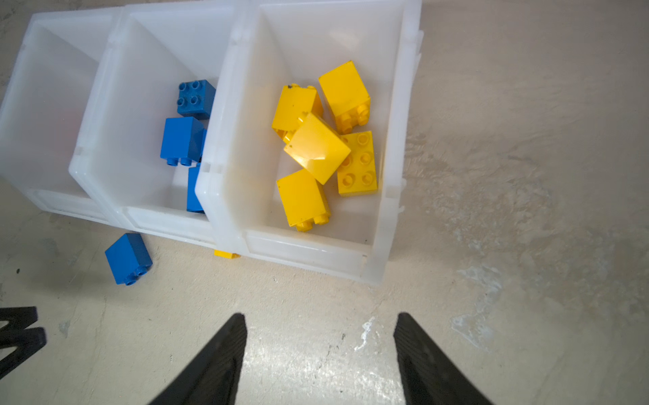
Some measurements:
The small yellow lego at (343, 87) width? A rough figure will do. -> 3 centimeters
